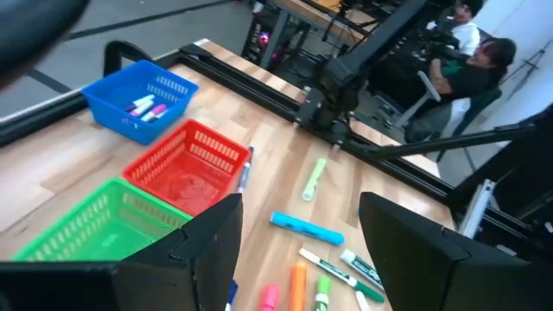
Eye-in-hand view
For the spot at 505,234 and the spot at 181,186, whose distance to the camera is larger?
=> The spot at 505,234 is the more distant one.
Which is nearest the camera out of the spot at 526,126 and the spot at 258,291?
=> The spot at 258,291, I think.
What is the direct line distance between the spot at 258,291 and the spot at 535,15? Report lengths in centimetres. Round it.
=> Around 396 cm.
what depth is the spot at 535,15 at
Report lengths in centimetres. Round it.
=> Looks like 282 cm.
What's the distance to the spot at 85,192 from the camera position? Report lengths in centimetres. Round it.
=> 35 cm or so.
